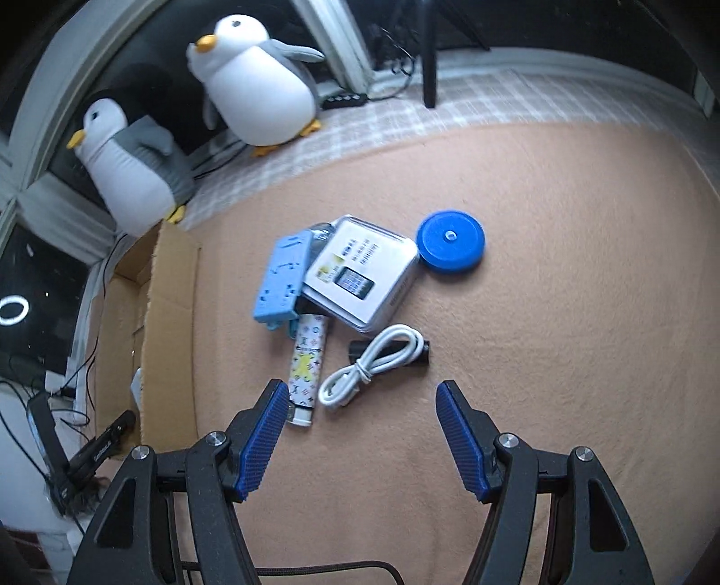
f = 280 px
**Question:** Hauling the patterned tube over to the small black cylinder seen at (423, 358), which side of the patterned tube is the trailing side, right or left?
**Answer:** left

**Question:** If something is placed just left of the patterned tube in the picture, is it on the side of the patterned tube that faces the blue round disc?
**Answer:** no

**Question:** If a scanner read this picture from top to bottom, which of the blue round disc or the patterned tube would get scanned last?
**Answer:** the patterned tube

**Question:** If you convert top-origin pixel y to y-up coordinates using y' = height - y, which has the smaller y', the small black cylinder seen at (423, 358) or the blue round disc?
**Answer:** the small black cylinder

